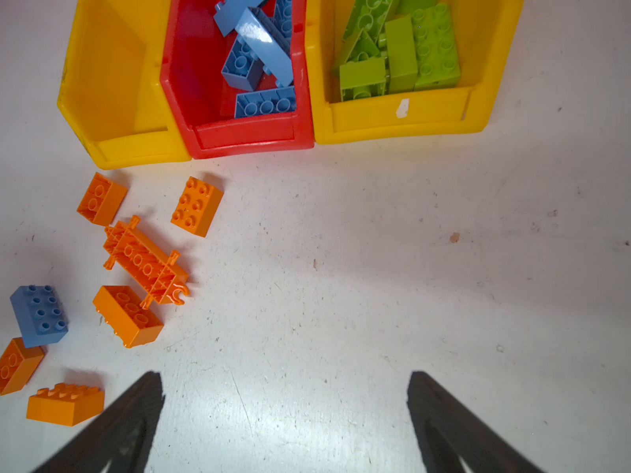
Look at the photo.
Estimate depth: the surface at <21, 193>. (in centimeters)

32.2cm from the camera.

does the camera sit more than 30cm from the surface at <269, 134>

No

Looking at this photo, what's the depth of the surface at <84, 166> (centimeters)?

Its depth is about 30.7cm.

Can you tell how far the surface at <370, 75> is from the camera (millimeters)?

It's roughly 196mm from the lens.

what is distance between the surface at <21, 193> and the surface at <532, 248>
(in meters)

Somewhere around 0.581m.

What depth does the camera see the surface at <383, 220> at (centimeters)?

23.1cm.

